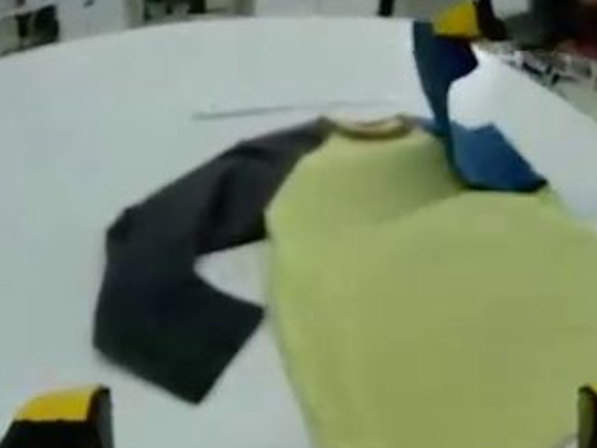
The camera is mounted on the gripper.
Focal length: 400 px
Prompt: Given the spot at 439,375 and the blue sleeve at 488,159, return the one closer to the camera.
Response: spot at 439,375

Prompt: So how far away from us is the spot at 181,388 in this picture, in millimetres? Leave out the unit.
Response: 228

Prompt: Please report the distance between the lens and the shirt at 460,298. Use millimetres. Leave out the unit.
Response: 286

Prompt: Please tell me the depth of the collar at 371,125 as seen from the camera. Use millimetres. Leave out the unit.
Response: 487

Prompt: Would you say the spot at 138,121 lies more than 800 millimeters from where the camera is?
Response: no

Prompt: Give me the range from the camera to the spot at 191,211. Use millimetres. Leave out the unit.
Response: 345

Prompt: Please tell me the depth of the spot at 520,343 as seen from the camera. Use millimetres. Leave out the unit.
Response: 253

